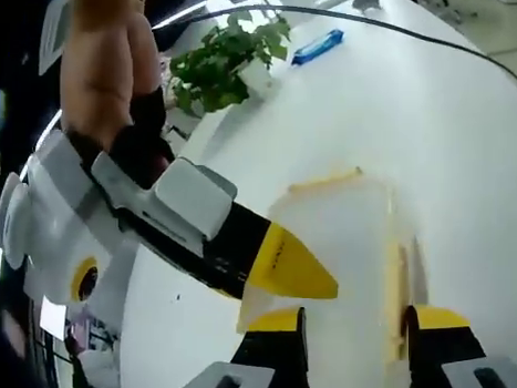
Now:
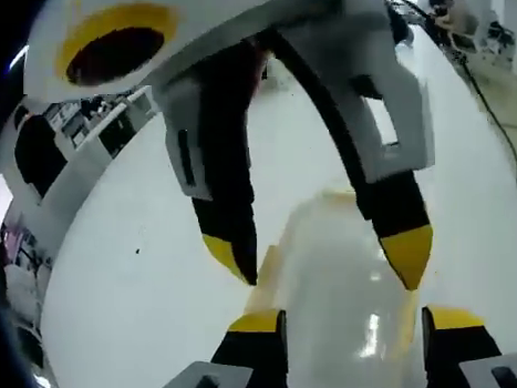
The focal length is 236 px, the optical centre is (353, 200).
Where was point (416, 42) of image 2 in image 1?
[387, 4]
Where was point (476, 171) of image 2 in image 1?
[476, 102]
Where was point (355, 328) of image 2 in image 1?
[372, 327]
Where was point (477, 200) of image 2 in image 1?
[486, 134]
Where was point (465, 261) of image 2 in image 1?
[487, 213]
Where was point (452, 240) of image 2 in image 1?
[465, 192]
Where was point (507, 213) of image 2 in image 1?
out of view
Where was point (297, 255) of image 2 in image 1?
hidden
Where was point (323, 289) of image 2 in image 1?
hidden
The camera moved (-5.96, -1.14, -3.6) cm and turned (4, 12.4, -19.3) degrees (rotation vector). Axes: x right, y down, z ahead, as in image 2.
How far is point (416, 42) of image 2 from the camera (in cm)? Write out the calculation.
Match in image 1: (387, 4)
Lens distortion: too large to triangulate
Depth by eye ≈ 88.7 cm
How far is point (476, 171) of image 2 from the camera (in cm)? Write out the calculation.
Match in image 1: (476, 102)
Lens distortion: too large to triangulate
Depth by eye ≈ 31.7 cm
